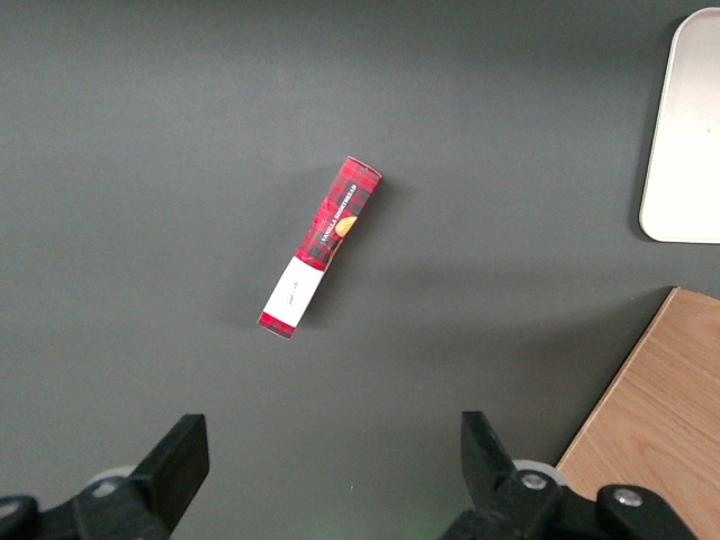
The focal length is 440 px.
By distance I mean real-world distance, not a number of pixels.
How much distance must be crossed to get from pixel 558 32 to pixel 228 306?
521 millimetres

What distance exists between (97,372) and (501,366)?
556 mm

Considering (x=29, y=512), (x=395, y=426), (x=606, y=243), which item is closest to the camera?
(x=29, y=512)

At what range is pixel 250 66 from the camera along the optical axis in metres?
0.50

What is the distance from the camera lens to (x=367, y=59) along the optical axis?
19.86 inches

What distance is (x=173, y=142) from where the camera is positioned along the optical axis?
1.723ft

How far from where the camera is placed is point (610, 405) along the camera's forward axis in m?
0.59

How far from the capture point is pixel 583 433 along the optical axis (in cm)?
60.7

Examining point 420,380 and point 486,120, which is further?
point 420,380

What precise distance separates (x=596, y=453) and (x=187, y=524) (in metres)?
0.61

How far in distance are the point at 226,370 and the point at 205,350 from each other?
0.04 metres

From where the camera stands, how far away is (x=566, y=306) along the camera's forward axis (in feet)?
1.91

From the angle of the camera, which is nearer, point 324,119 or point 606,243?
point 324,119

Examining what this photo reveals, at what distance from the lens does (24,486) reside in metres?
0.65

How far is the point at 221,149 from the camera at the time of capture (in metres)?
0.53

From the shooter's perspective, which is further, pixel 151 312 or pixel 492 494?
pixel 151 312

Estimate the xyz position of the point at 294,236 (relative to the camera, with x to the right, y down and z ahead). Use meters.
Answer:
(-0.087, -0.050, 0.554)

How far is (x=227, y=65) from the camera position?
50.3cm

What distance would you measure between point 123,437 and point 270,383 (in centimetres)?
23.4

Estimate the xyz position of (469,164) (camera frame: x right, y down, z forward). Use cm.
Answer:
(13.1, -13.7, 53.6)

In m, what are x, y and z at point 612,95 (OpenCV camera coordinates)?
(0.298, -0.216, 0.518)

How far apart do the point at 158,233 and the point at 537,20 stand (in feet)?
1.71

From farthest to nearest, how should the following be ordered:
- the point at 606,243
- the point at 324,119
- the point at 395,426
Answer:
the point at 395,426, the point at 606,243, the point at 324,119
